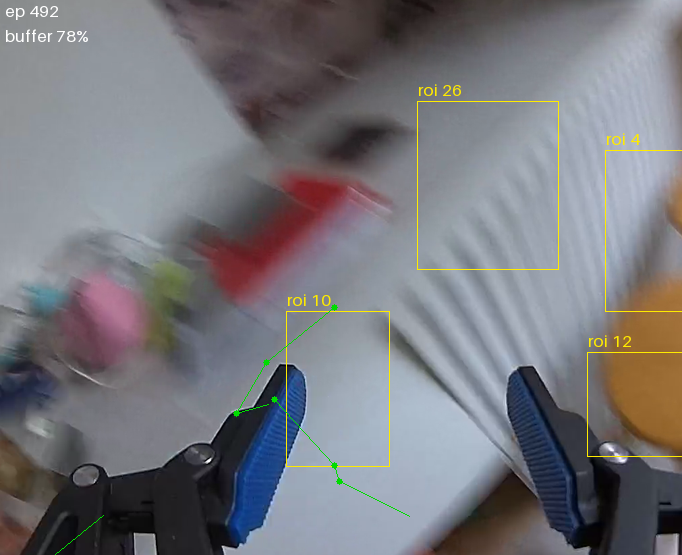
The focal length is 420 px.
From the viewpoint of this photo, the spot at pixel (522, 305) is 50 cm away.
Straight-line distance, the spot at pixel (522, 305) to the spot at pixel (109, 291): 53 cm.
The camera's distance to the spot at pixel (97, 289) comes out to 46 cm.
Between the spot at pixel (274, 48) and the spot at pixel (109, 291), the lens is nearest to the spot at pixel (109, 291).
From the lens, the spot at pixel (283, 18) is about 80 cm away.
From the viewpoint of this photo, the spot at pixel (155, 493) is 7 cm away.
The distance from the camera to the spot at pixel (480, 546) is 98 cm.
